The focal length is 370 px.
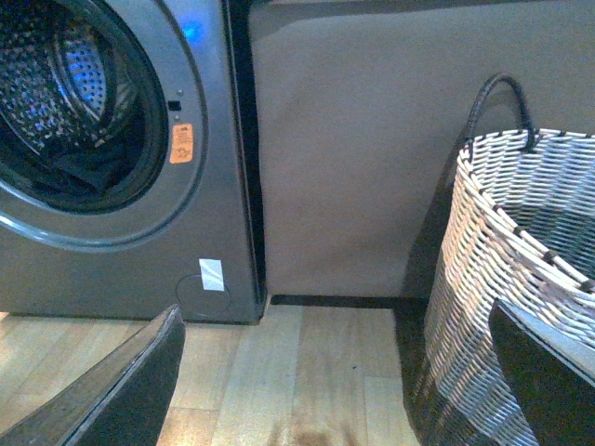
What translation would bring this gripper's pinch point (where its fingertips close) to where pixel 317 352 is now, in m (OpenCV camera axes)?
(0.031, 0.227, 0.636)

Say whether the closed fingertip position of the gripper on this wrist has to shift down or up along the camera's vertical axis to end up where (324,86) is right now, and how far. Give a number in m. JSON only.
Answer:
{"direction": "up", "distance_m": 0.214}

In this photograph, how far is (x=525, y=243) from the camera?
325 millimetres

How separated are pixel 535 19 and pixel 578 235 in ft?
1.195

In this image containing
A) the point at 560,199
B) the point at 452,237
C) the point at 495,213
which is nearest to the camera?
the point at 495,213

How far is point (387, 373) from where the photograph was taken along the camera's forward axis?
0.699m

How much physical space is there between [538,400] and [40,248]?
82.4cm

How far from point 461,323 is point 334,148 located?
29.4cm

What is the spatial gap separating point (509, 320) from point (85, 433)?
0.094 metres

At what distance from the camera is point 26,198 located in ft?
2.197

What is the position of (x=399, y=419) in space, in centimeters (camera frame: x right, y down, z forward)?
(17.3, 32.7, 62.6)

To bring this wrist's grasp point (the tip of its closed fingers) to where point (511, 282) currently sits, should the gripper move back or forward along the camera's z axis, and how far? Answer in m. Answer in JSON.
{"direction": "forward", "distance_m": 0.246}

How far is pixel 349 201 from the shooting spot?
597 millimetres

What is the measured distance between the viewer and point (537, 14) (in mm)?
433

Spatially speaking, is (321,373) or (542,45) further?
(321,373)

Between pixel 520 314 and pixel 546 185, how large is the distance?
0.579m

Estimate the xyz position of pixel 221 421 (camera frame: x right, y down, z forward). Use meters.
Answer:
(-0.130, 0.331, 0.626)

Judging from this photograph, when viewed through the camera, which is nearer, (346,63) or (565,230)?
(346,63)

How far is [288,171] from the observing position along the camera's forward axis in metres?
0.588

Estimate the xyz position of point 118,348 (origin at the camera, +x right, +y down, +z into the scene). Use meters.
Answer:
(-0.040, 0.027, 0.082)

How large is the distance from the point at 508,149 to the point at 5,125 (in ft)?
2.850

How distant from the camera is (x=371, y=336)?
0.764 m

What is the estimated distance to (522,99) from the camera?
480mm

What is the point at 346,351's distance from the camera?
73.7cm

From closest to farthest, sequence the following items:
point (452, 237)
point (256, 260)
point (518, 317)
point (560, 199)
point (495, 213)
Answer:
point (518, 317)
point (495, 213)
point (452, 237)
point (560, 199)
point (256, 260)

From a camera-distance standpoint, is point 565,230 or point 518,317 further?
point 565,230

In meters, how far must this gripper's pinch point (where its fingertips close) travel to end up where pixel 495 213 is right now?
0.322
